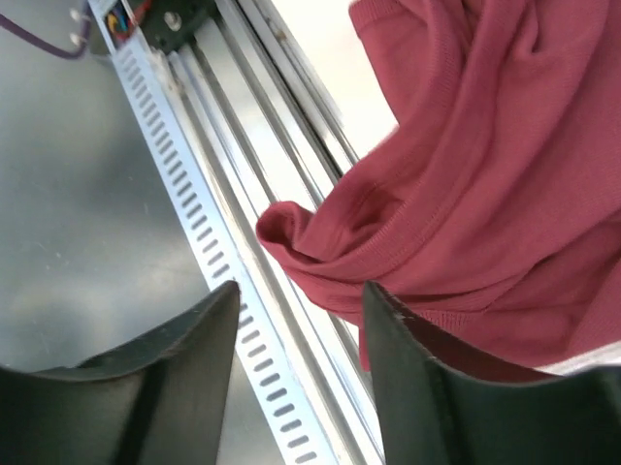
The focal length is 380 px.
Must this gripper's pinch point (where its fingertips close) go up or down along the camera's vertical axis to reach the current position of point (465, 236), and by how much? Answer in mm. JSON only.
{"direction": "up", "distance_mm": 20}

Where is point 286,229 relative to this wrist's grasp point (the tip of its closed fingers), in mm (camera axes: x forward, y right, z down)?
(75, -10, -24)

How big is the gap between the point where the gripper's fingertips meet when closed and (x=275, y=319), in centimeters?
12.7

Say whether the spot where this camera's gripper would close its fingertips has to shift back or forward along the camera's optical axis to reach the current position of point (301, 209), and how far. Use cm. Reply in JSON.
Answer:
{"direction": "forward", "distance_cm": 6.3}

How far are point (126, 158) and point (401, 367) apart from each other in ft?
1.101

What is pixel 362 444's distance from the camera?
0.772 feet

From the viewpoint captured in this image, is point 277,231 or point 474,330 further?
point 277,231

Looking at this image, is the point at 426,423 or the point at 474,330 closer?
the point at 426,423

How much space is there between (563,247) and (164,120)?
0.304 metres

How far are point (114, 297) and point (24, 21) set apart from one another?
0.359 m

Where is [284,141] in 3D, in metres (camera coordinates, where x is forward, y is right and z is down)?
(0.271, -0.018, -0.067)

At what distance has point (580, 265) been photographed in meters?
0.174

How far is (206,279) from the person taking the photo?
0.298 meters

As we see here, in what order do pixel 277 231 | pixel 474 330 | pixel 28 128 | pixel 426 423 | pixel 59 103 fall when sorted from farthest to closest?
pixel 28 128
pixel 59 103
pixel 277 231
pixel 474 330
pixel 426 423

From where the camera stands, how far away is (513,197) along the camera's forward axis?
16.6 cm

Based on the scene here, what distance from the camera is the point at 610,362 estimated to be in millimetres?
181

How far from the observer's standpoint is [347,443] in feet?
0.785

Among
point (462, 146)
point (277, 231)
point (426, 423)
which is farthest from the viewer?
point (277, 231)

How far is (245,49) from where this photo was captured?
0.290m

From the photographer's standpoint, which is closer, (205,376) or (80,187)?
(205,376)

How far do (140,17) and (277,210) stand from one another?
24.4cm

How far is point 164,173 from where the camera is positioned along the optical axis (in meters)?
0.324

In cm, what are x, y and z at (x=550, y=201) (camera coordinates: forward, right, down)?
(16.2, 10.3, -1.5)

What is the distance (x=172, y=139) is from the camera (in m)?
0.321

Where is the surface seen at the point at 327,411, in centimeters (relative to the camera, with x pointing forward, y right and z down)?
(24.6, 1.1, 11.4)

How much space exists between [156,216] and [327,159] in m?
0.164

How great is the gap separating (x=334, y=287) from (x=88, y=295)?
0.274 metres
